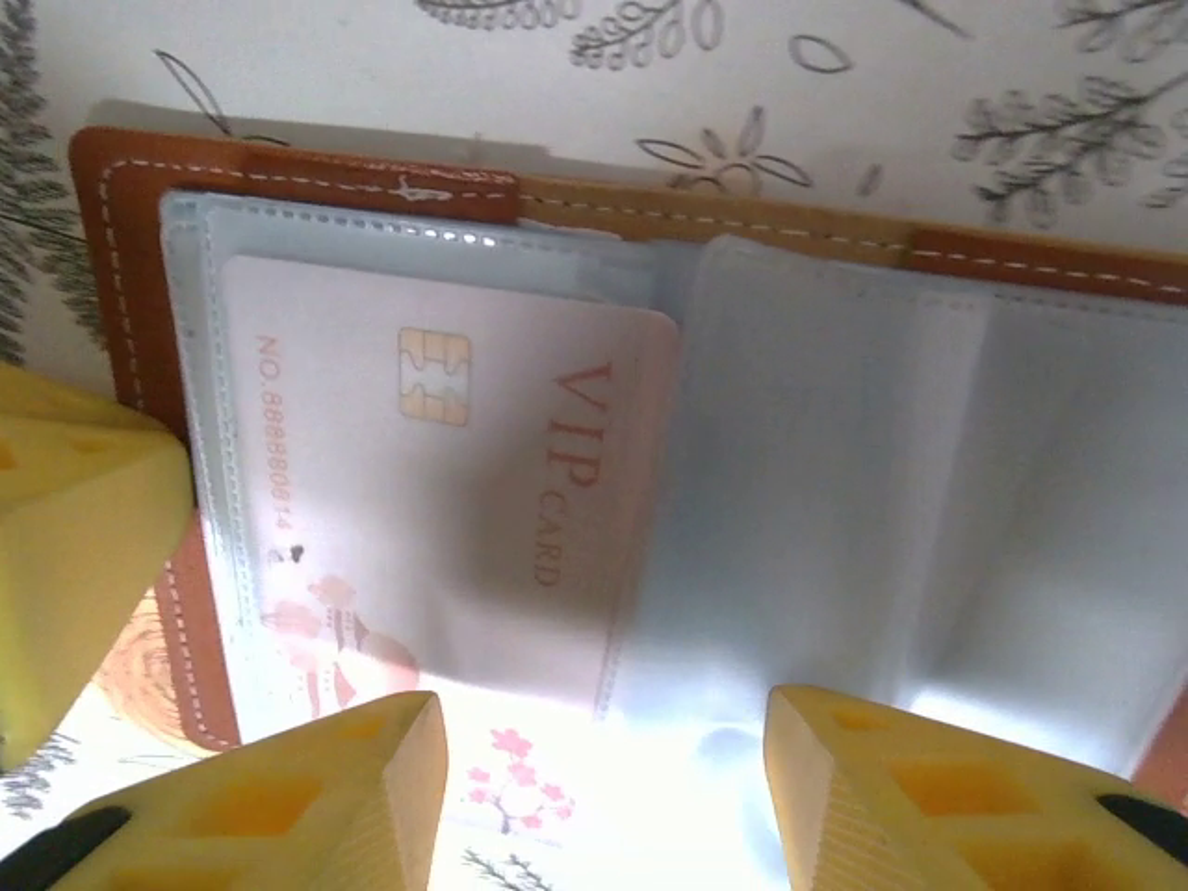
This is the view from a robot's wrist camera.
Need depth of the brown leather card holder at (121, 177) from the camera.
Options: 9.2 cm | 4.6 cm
9.2 cm
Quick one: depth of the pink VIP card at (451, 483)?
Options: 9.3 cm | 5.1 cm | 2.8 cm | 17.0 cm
9.3 cm
